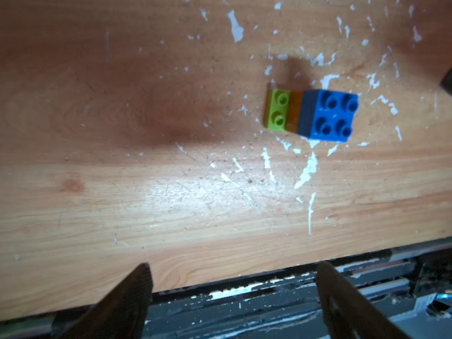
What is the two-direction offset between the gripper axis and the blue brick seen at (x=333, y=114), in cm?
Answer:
6.9 cm right; 5.8 cm up.
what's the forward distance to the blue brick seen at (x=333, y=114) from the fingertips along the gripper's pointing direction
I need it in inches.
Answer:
Around 2.7 in.
